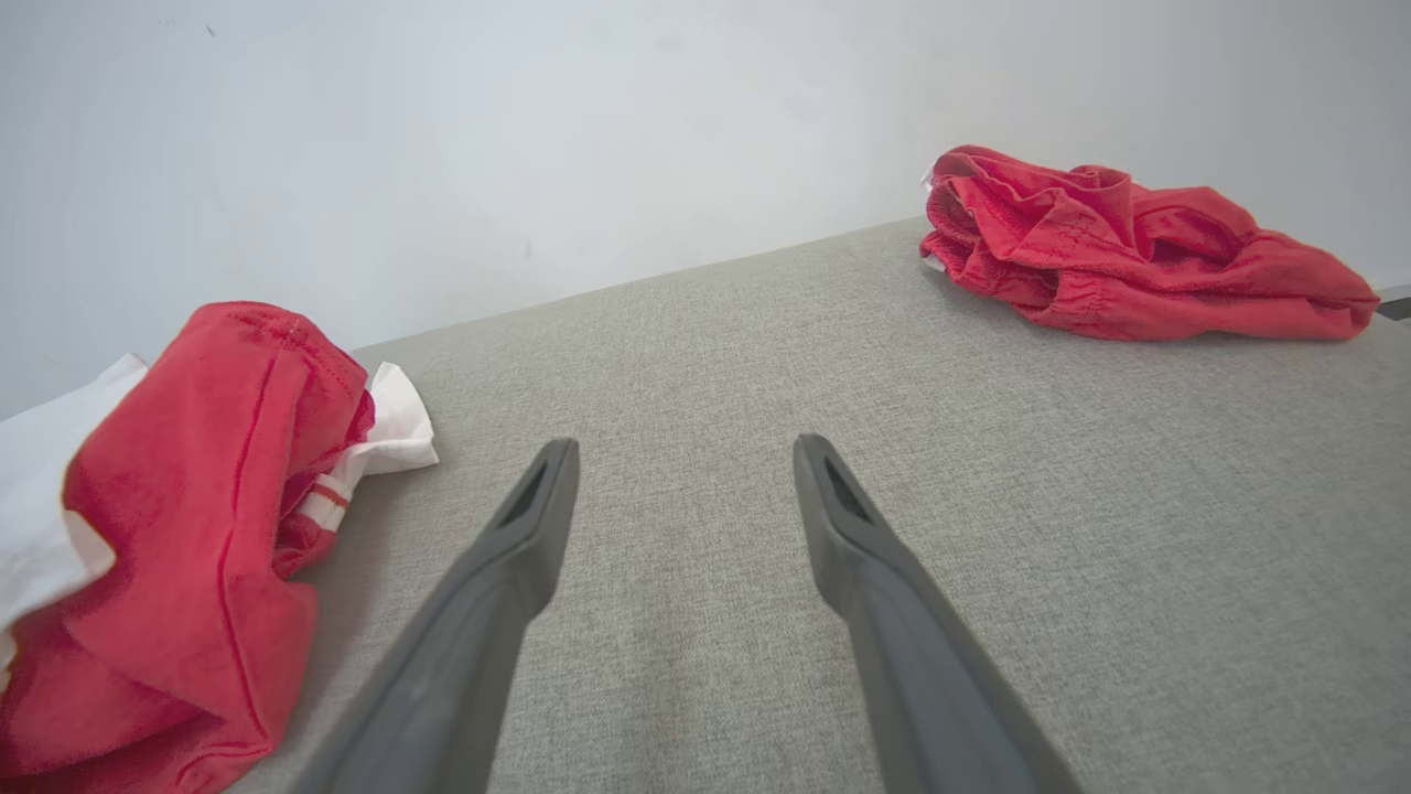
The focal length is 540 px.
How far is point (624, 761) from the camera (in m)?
0.144
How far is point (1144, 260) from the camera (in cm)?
22.1
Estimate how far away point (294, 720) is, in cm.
16.7
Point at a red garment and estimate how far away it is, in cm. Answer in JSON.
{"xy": [1119, 260], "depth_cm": 21.9}
